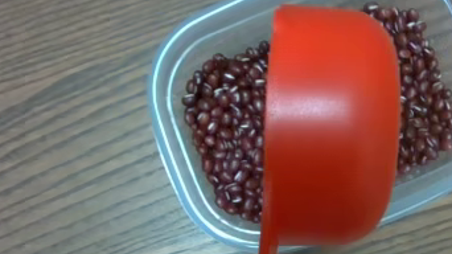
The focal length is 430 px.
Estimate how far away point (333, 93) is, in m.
0.089
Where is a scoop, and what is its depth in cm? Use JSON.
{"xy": [333, 74], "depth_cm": 9.0}
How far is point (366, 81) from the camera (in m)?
0.091
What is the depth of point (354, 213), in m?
0.097
